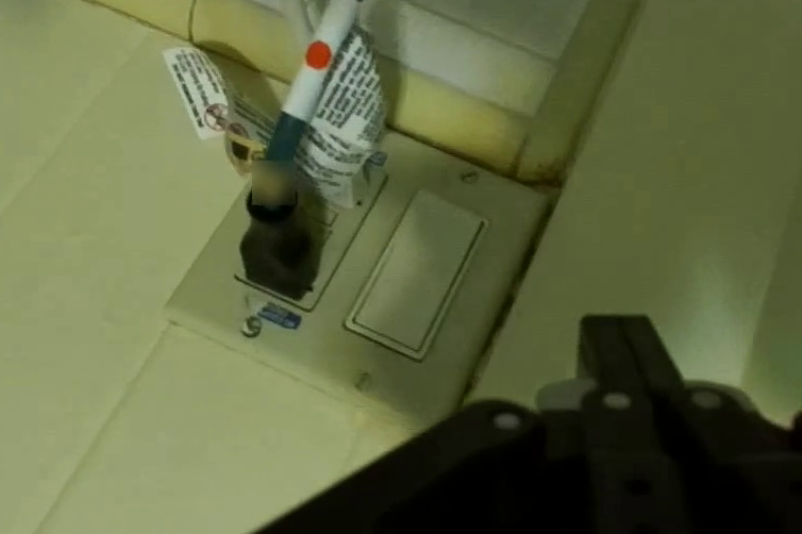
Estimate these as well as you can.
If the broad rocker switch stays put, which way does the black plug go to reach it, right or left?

Right.

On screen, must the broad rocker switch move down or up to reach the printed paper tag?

Up.

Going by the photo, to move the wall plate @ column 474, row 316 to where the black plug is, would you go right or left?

Left.

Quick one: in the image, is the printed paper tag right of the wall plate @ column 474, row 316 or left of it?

Left.

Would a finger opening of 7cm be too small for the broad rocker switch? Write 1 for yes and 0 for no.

0

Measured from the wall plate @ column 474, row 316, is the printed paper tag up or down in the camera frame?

Up.

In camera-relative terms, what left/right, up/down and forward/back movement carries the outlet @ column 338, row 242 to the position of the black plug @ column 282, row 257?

Left 1.4cm, down 0.7cm and back 3.4cm.

